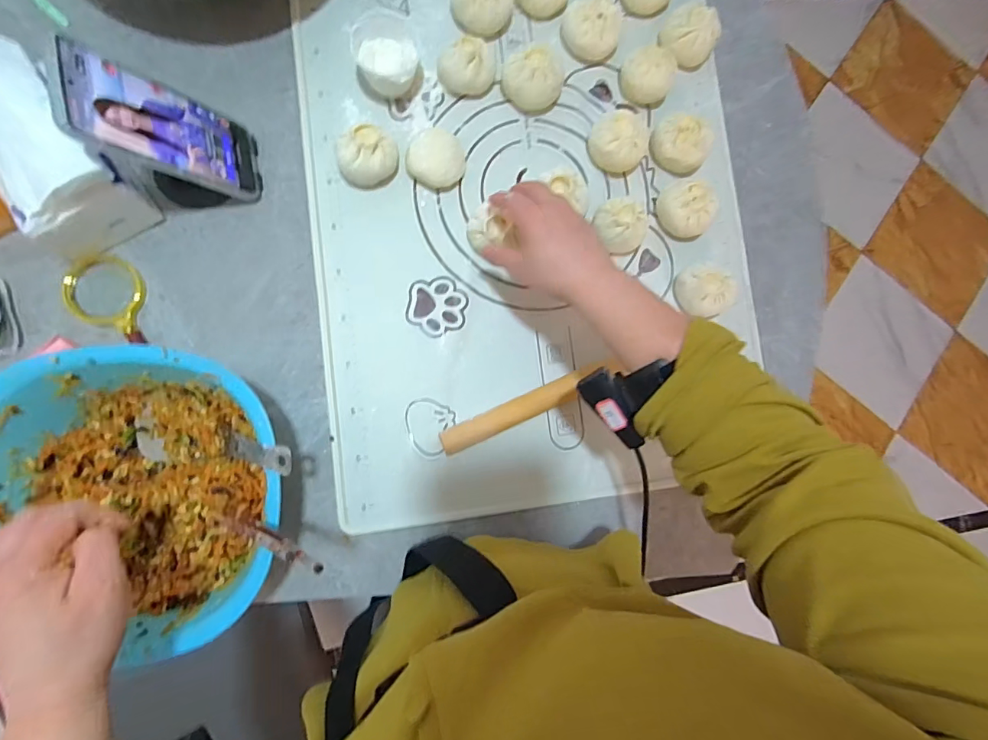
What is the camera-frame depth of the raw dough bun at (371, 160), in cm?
49.5
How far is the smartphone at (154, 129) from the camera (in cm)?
42.2
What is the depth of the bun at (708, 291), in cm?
53.2
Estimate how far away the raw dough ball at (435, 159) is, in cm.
51.1
